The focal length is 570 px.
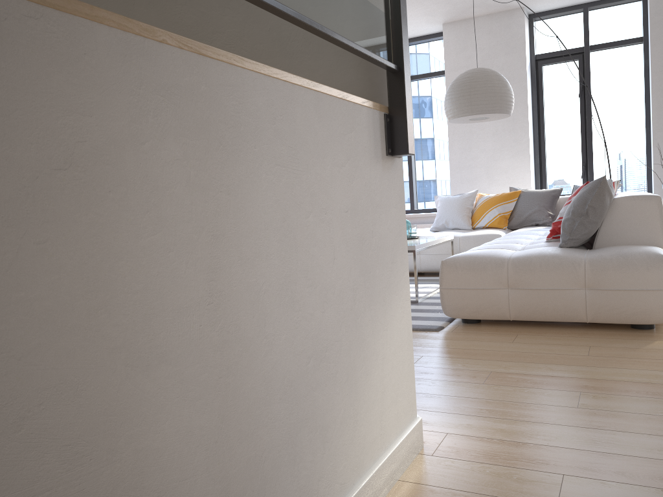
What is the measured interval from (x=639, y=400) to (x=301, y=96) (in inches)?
67.6

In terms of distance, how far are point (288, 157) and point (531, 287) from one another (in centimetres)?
248

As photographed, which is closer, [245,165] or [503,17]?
[245,165]

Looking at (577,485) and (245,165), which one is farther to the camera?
(577,485)

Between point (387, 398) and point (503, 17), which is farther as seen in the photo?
point (503, 17)

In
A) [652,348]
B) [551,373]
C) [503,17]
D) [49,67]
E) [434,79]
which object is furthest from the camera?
[434,79]

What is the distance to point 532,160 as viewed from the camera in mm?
7148

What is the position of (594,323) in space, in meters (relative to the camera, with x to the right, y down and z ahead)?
(1.52, 0.44, 3.33)

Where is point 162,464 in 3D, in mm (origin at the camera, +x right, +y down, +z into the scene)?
(-243, 310, 823)

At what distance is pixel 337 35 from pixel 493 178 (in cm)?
628

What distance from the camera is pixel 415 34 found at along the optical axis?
303 inches

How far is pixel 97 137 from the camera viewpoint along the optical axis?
0.74 m

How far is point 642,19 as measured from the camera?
6664 mm

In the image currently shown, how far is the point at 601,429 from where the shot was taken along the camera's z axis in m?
1.87

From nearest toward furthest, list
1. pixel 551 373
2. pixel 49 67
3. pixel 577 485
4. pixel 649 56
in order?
pixel 49 67, pixel 577 485, pixel 551 373, pixel 649 56

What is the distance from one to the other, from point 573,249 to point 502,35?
4.49 meters

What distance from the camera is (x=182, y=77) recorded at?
34.7 inches

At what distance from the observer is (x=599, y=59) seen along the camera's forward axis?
6.96 m

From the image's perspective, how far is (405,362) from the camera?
173 cm

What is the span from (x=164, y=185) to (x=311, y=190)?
1.46 feet

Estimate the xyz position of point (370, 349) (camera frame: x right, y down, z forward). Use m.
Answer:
(0.10, 0.26, 1.50)

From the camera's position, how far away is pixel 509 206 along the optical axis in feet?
19.7

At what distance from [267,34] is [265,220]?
0.77m
